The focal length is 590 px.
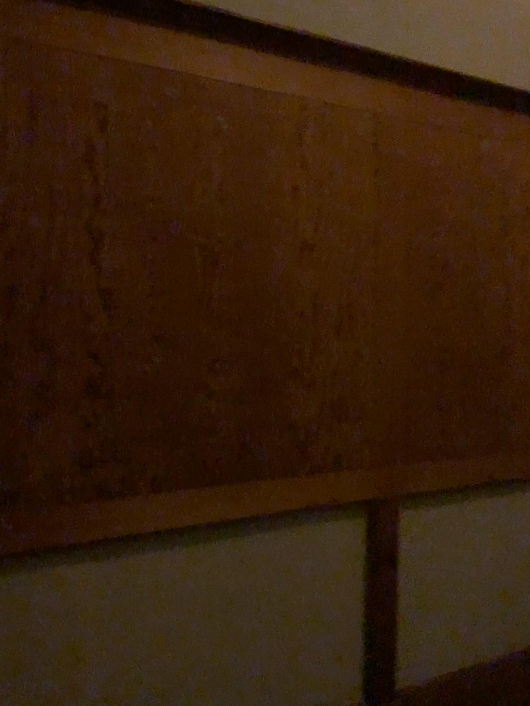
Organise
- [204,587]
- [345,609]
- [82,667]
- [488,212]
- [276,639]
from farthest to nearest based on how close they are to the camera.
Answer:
[488,212]
[345,609]
[276,639]
[204,587]
[82,667]

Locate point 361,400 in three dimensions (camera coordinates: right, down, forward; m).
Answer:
(0.31, 0.17, 1.89)

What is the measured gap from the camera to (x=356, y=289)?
1.87 metres

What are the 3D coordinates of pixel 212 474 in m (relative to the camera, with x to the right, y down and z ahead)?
(-0.14, 0.36, 1.66)

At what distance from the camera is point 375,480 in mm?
1931

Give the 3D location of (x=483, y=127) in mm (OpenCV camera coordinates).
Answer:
(774, -772, 2094)

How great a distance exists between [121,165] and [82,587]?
3.55 ft

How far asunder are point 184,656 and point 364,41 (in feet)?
6.34

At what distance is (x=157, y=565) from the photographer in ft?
5.30

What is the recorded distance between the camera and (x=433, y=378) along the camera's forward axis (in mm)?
2025

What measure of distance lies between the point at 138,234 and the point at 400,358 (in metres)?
0.95

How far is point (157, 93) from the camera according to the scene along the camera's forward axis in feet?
5.03

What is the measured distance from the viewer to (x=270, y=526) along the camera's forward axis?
5.83 ft

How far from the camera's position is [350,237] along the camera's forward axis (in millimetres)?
1848

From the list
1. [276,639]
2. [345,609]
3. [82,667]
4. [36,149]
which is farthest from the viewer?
[345,609]

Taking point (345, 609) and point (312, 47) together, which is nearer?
point (312, 47)

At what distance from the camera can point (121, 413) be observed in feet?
5.00

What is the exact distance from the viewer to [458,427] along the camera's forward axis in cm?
210

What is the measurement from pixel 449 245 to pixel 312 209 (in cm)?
57

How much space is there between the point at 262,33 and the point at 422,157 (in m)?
0.67

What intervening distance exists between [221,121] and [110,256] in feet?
1.61

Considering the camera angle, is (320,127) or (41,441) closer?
(41,441)

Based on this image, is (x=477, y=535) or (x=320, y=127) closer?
(x=320, y=127)
